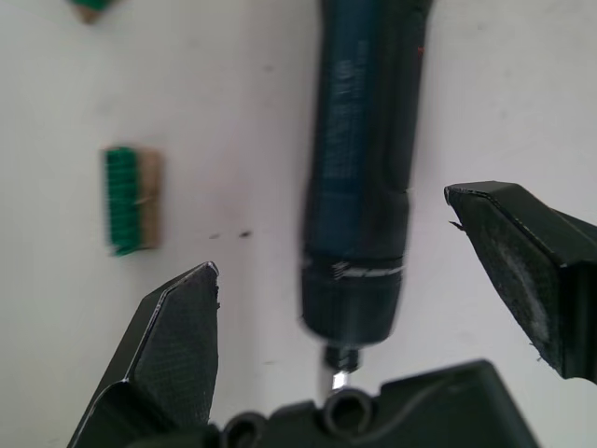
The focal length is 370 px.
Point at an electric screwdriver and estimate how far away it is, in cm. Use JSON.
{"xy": [374, 37], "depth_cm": 10.8}
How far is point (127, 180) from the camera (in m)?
0.147
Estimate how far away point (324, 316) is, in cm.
12.1
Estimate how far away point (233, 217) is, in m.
0.150
